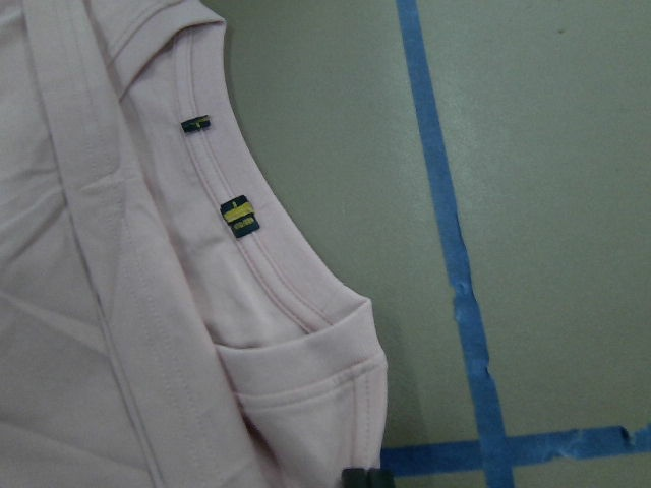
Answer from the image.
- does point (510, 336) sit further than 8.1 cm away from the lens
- Yes
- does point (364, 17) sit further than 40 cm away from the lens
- No
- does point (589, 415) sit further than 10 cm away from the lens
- Yes
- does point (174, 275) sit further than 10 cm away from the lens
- Yes
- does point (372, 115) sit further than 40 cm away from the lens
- No
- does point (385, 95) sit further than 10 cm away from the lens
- Yes
